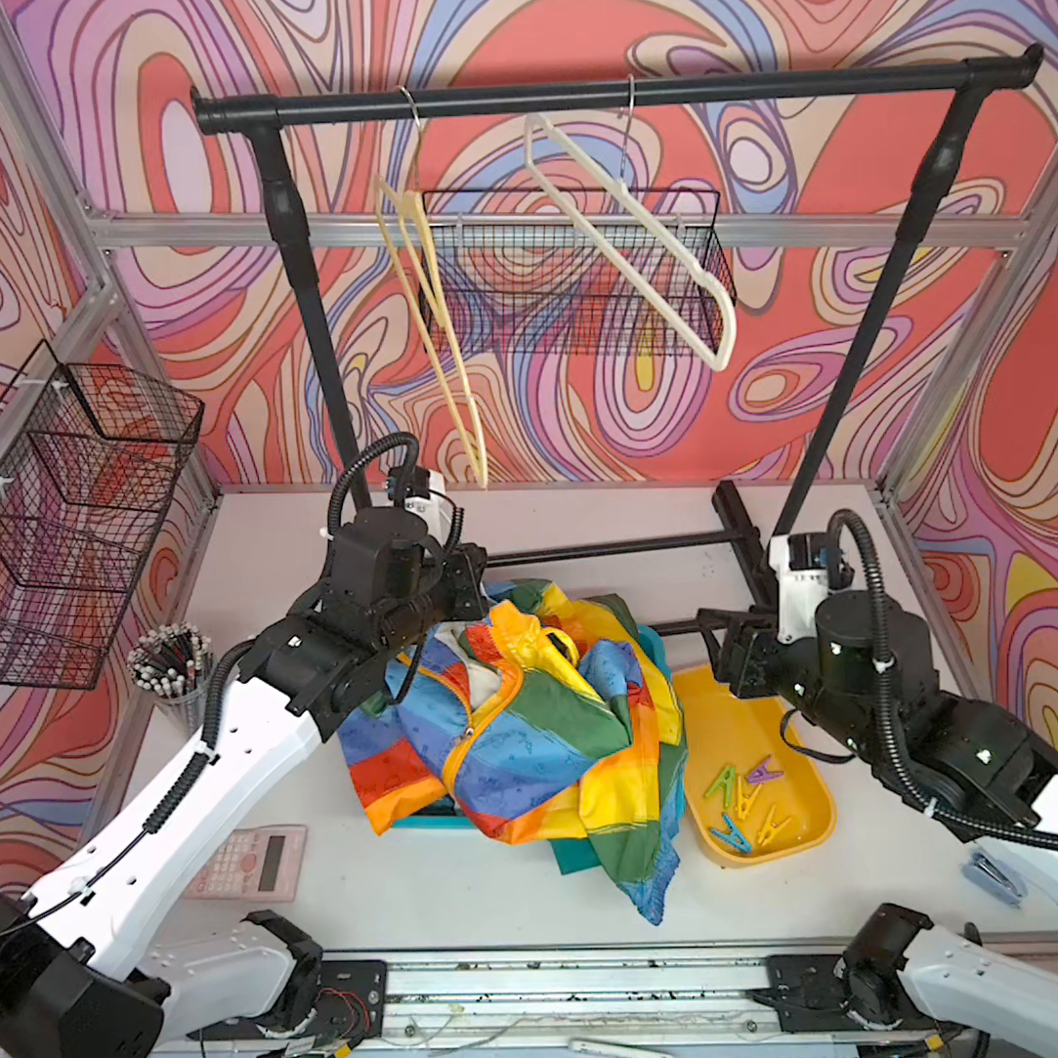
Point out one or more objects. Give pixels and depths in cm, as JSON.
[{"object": "cup of pencils", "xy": [153, 657], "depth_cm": 82.3}]
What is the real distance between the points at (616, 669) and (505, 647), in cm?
10.7
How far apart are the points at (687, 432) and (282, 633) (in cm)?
84.2
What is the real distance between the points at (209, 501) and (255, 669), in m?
0.84
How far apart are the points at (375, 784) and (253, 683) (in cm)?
29.9
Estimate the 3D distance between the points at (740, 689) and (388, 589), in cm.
30.6
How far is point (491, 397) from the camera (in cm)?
113.6
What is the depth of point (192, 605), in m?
1.09
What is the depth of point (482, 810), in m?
0.69
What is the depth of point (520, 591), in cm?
90.3
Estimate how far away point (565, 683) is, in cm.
65.7
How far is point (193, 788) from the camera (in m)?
0.45
